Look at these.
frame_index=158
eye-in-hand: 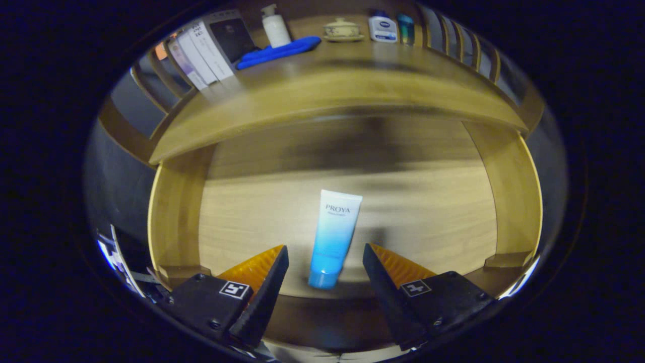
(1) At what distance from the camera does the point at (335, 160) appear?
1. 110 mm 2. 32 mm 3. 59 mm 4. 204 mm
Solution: 4
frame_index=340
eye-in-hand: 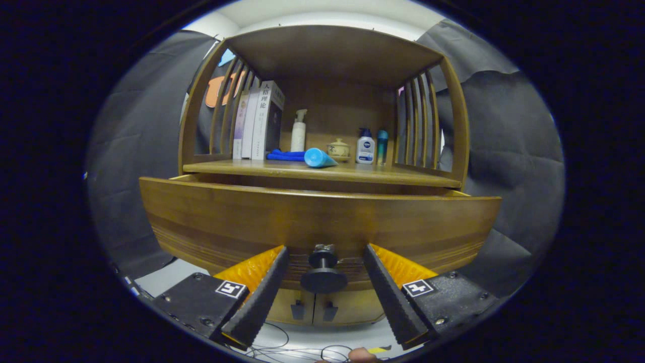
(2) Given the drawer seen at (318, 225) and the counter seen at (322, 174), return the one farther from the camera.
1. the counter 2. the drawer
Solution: 1
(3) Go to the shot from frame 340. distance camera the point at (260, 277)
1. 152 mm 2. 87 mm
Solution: 2
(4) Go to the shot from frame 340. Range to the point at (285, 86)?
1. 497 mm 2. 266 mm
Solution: 1
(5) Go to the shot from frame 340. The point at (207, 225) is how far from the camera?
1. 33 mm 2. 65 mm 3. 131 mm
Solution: 3
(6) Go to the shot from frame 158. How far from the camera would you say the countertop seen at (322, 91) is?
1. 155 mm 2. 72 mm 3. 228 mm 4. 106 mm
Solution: 4
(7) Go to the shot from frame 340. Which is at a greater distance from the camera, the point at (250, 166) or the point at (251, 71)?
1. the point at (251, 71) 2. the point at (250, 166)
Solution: 1
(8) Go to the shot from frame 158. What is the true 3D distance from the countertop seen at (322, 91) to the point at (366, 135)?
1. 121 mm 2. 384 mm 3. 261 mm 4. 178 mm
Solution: 1
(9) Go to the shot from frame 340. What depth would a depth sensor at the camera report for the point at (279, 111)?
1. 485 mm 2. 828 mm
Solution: 1
